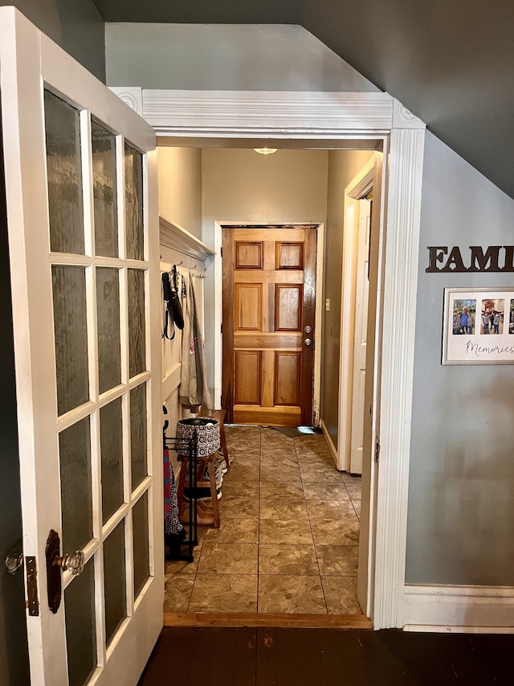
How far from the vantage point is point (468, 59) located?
118cm

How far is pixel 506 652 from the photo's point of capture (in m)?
1.74

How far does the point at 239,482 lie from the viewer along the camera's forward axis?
332 centimetres

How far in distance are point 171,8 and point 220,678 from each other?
232 centimetres

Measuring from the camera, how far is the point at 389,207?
1.66m

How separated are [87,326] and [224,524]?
6.35 ft

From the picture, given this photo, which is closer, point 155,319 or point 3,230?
point 3,230

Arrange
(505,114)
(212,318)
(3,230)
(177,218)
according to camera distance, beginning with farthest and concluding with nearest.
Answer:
(212,318) → (177,218) → (505,114) → (3,230)

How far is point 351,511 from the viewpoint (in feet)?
9.55

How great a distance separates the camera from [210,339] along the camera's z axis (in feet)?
15.1

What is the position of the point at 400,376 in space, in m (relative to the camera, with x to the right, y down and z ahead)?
(0.55, 0.13, 1.72)

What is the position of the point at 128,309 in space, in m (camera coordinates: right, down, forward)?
(-0.40, -0.11, 1.42)

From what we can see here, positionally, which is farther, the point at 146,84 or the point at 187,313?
the point at 187,313

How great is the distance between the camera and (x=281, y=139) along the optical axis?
169 centimetres

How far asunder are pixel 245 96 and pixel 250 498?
2435mm

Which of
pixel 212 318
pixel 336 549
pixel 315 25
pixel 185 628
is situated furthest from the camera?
pixel 212 318

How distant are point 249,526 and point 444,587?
1.20 meters

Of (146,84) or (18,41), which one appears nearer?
(18,41)

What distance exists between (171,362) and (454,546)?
1870mm

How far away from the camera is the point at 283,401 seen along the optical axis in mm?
4914

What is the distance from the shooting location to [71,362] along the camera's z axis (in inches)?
44.3

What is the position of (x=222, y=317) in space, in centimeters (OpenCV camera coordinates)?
(-35, -26, 462)

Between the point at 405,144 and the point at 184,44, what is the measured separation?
86cm
